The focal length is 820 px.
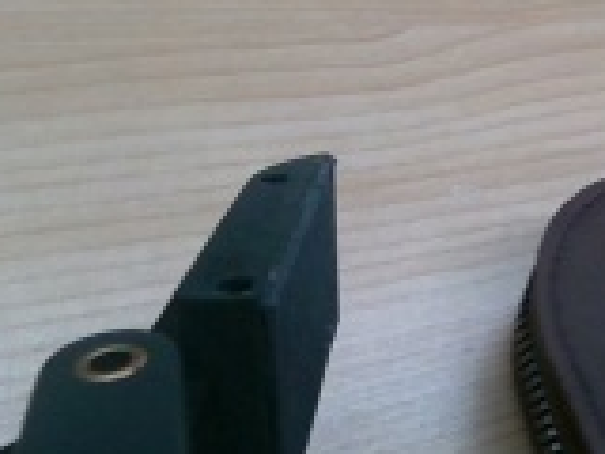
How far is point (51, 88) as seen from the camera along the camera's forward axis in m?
0.192

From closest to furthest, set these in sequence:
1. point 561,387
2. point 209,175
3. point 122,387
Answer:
point 122,387 < point 561,387 < point 209,175

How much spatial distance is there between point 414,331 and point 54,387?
101 millimetres

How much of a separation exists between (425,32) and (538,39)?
0.033 metres

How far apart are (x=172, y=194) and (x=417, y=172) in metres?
0.054

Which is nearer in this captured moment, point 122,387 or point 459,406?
point 122,387

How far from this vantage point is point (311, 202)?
0.090 m

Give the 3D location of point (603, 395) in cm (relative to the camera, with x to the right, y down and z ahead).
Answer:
(4.8, 2.7, 12.7)

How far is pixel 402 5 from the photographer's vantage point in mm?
223

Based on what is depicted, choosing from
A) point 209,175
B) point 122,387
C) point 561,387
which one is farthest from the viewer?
point 209,175

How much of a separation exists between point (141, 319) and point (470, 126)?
0.293 feet

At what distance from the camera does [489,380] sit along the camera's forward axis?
0.505 feet

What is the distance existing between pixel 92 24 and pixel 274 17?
44 mm

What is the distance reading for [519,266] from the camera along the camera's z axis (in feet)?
0.562

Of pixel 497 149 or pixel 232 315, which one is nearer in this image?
pixel 232 315

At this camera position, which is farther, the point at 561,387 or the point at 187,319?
the point at 561,387

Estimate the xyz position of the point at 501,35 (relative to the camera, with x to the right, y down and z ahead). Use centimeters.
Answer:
(5.5, -5.3, 21.9)

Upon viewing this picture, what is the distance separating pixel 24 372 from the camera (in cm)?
15.0

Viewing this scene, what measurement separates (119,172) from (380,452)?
0.261 ft

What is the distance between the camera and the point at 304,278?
8.5 centimetres

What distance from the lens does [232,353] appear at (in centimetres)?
7.5

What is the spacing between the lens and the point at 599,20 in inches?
8.99

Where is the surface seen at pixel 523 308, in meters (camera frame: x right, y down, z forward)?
(0.041, 0.015, 0.148)
